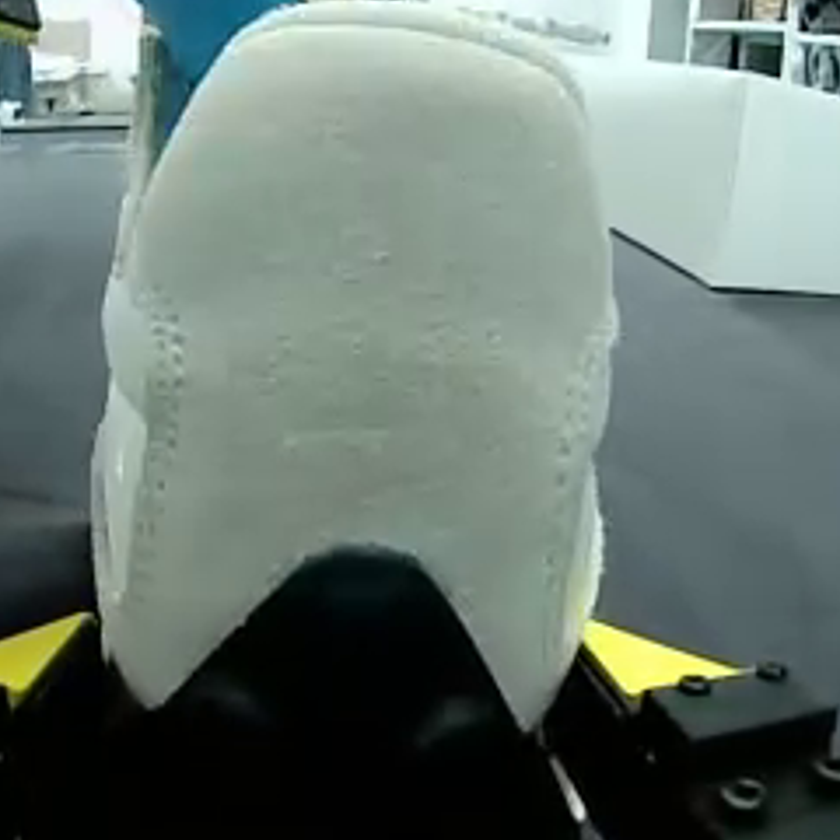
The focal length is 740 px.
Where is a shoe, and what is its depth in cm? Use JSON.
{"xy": [365, 344], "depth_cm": 7.2}
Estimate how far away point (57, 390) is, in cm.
24.5
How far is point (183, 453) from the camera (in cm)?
7.6
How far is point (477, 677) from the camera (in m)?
0.08
